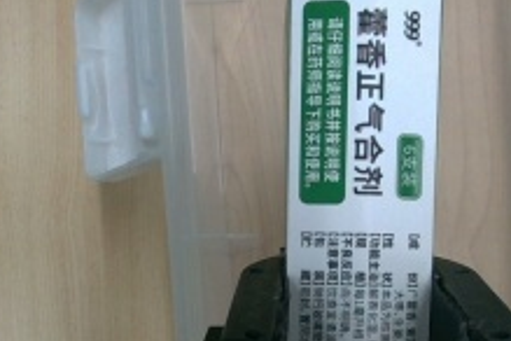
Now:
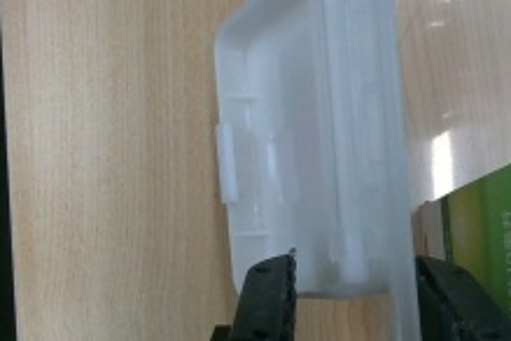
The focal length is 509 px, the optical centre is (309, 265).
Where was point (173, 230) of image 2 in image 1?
[77, 157]
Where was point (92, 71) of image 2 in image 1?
[15, 37]
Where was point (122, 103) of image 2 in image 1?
[38, 62]
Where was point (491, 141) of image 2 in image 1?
hidden
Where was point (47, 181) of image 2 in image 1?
out of view
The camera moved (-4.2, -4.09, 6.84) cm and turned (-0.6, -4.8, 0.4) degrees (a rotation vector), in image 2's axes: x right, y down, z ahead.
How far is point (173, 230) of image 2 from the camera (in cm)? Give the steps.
In image 1: (77, 157)
Lens distortion: small
Corrected for the turn = (77, 157) rotated by (0.6, 4.8, -0.4) degrees = (126, 157)
Shift in y = 157 - 230 = -73 px
Pixels from centre = 157 - 265 = -108 px
Depth = (focal length × move down - pixels from centre × move ahead) / shift = (509 × (-4.09) - (-108) × 6.84) / (-73) = (-2081.81 - (-738.72)) / (-73) = -1343.09 / (-73) = 18.4 cm
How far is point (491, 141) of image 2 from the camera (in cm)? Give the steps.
In image 1: hidden, so can't triangulate
Depth by eye ≈ 17.6 cm
